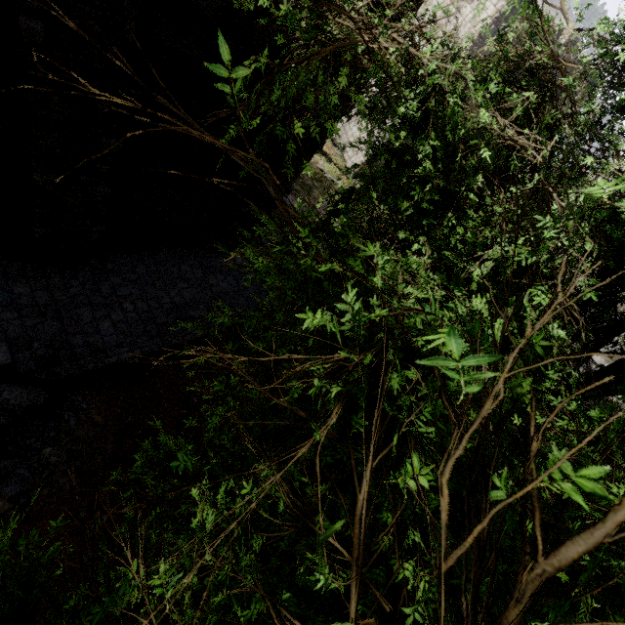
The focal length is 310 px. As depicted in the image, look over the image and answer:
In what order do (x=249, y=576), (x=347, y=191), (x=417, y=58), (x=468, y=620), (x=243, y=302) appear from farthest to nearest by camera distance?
(x=243, y=302) > (x=347, y=191) > (x=417, y=58) > (x=249, y=576) > (x=468, y=620)

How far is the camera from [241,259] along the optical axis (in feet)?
38.1

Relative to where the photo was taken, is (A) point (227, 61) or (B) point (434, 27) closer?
(A) point (227, 61)

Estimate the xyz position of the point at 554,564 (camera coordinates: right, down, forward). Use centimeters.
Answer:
(65, 68, 84)

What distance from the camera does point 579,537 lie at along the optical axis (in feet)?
2.61

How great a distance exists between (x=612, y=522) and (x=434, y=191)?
119 inches

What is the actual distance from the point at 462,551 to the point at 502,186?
4175 mm

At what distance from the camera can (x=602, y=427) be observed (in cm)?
71

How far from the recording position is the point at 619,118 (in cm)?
488

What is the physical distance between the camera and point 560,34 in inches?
643

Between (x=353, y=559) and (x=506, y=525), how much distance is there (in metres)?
0.51

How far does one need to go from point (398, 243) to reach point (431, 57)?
1.70 meters

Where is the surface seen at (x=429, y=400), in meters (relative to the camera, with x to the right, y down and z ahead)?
(0.49, 0.37, 1.32)

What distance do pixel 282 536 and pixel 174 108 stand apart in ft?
5.98

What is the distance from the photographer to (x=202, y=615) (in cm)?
109

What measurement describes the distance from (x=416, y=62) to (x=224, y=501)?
147 inches

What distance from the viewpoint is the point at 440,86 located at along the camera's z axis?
2.78 metres

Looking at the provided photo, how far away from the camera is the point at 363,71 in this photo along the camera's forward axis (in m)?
2.86

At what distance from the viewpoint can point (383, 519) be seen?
50.6 inches

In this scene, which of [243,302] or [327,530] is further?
[243,302]

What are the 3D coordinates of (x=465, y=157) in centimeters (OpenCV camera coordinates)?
(174, -176, 356)

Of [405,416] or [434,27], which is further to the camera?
[434,27]

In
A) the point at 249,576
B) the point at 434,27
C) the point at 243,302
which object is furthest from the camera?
the point at 243,302
